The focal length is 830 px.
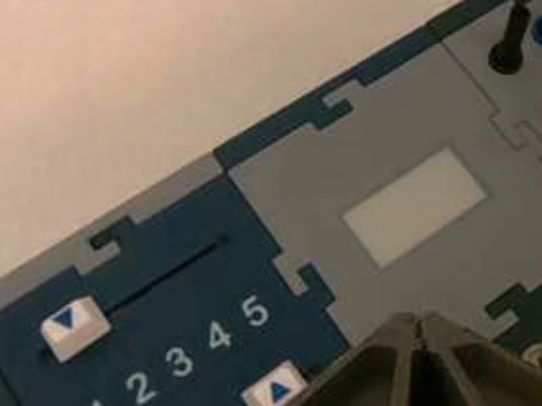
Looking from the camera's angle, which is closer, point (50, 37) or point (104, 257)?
point (104, 257)

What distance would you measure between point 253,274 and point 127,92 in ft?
0.53

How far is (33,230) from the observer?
394 millimetres

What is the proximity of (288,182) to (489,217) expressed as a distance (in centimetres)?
7.5

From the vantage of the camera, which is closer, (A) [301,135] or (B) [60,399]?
(B) [60,399]

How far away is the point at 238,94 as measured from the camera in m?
0.42

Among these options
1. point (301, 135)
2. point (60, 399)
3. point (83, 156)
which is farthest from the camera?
point (83, 156)

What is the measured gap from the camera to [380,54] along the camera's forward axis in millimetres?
324

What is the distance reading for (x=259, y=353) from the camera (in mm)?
283

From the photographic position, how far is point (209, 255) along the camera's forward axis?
297 mm

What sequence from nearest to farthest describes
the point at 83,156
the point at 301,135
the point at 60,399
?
the point at 60,399
the point at 301,135
the point at 83,156

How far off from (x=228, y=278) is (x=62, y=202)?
13.6 cm

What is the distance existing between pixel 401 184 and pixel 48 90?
20.0 cm

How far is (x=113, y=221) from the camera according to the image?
0.993 ft

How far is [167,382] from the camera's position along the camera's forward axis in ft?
0.92

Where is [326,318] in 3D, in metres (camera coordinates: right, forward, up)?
(0.020, 0.287, -0.040)

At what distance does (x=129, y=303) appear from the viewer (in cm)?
29.1

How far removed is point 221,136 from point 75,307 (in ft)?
0.48

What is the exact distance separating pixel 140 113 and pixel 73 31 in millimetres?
59

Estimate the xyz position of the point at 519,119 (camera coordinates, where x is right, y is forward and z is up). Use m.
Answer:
(0.096, 0.311, 0.032)

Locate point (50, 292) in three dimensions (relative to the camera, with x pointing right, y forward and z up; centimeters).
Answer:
(-7.4, 29.4, -3.1)

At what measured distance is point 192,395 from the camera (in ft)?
0.92

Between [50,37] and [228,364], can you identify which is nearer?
[228,364]
